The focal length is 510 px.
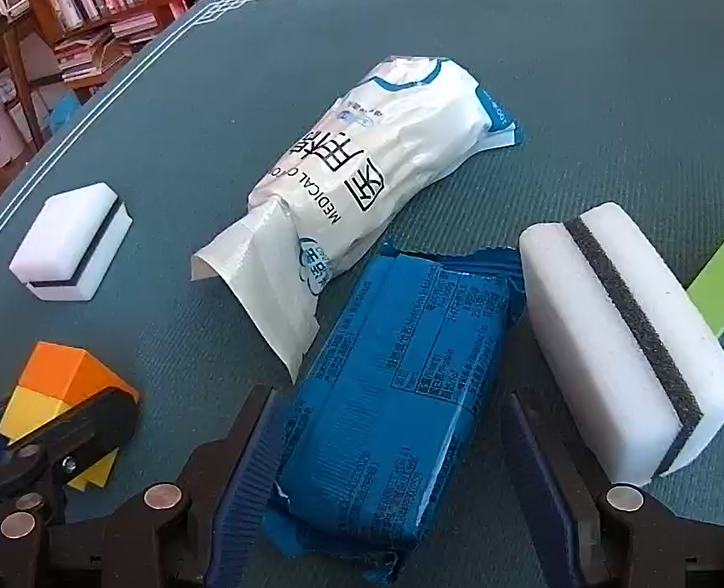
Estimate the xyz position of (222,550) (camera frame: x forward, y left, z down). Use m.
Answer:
(0.073, 0.023, 0.041)

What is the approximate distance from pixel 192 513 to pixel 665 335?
3.64 inches

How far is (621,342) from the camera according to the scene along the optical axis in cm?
9.0

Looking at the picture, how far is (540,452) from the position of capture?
9.0cm

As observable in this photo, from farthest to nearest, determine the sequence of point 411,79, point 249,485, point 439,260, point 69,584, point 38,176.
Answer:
point 38,176, point 411,79, point 439,260, point 249,485, point 69,584

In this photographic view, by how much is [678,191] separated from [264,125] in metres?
0.20

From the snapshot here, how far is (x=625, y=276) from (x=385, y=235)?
0.10m

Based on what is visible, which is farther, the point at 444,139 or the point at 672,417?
the point at 444,139

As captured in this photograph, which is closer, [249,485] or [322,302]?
[249,485]

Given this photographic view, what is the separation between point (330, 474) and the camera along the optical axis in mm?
115

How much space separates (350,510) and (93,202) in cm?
18.7

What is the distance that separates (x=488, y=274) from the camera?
5.38 inches

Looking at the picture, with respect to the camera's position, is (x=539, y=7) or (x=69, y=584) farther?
(x=539, y=7)

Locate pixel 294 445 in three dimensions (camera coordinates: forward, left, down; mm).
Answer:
(121, 17, 37)

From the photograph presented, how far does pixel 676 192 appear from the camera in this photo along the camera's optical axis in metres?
0.16

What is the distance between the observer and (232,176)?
9.32 inches

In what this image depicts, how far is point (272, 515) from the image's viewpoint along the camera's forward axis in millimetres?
118

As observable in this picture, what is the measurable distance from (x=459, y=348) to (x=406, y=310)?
0.02m

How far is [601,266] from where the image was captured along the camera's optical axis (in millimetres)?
102

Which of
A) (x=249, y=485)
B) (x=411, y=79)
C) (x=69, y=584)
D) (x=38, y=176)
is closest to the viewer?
(x=69, y=584)

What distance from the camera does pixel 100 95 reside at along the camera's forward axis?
0.38 metres

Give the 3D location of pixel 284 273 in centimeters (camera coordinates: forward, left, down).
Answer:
(15.0, 2.3, -0.6)

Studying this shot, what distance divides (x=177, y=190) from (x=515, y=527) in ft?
0.70
